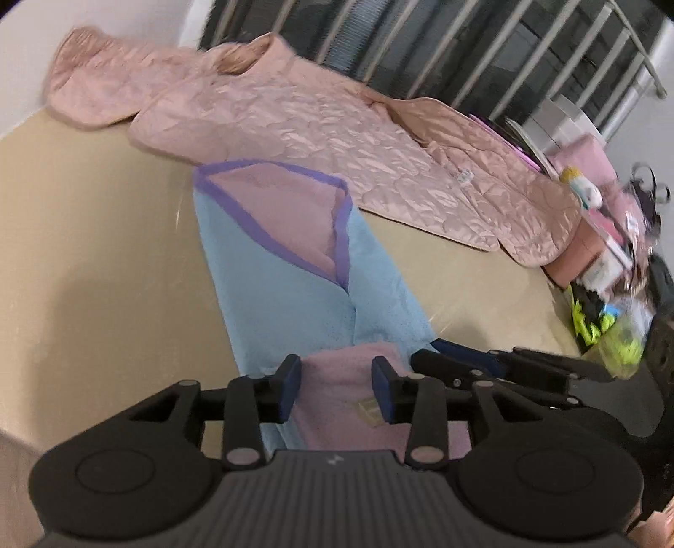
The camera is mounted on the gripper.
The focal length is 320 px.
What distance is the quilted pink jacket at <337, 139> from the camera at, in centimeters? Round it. 43
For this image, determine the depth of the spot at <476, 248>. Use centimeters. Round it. 41
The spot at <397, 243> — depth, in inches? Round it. 13
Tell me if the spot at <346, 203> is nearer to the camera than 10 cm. No
